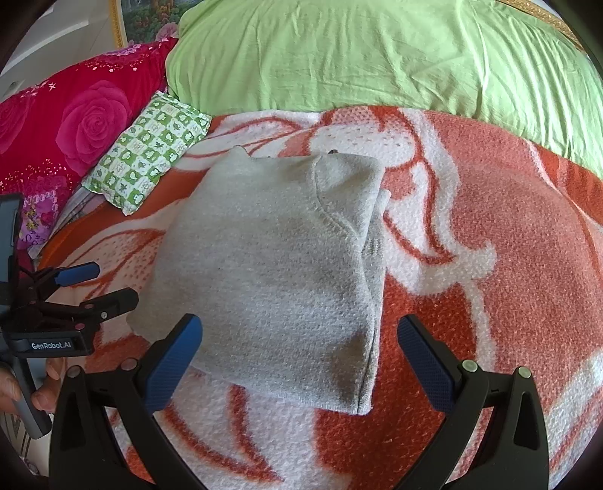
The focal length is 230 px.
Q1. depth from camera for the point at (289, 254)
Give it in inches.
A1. 7.2

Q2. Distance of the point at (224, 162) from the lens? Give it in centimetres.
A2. 30.7

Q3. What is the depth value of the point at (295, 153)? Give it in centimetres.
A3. 37.9

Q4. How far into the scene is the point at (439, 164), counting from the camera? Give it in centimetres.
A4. 31.5

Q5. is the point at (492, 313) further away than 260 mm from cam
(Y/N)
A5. N.

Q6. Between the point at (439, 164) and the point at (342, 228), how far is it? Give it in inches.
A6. 10.2

